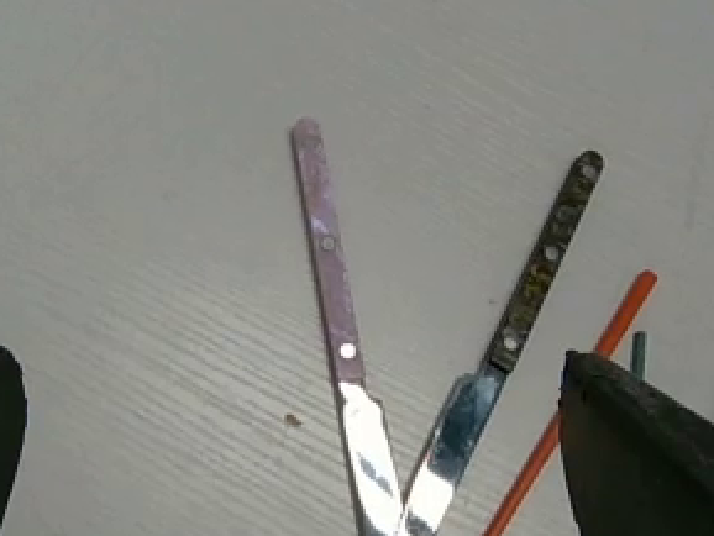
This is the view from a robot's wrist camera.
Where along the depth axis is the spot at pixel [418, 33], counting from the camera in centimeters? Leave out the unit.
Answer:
45.6
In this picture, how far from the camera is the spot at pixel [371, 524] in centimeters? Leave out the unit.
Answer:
37.8
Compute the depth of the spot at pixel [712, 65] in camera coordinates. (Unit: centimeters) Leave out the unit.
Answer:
49.0
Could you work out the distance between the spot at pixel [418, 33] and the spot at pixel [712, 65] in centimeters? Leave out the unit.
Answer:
15.3
